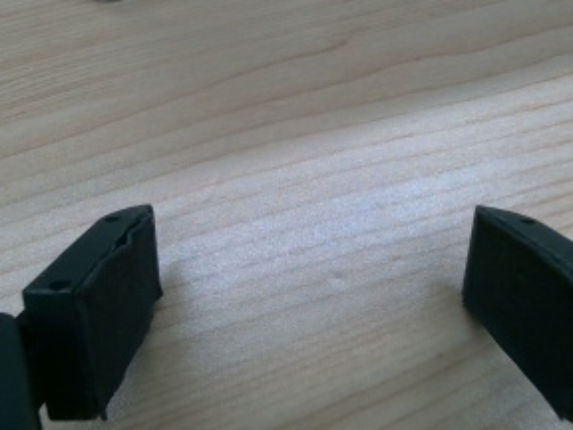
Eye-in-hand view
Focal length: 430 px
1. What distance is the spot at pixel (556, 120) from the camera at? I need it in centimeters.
13.3 centimeters
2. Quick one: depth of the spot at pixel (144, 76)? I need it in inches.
5.4 inches
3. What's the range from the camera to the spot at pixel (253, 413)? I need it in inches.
3.7 inches
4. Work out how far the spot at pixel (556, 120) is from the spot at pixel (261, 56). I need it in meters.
0.094 meters
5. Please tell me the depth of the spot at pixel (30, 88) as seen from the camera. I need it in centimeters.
13.4 centimeters
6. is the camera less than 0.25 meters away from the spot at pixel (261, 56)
Yes
